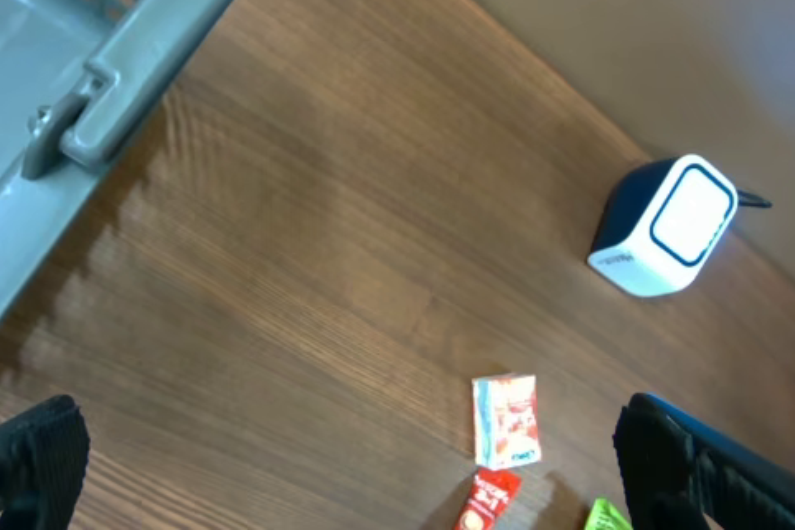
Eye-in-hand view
Q1. my fingertips and the red packet at 493,491: how far apart? Measure in meters.
A1. ~0.411m.

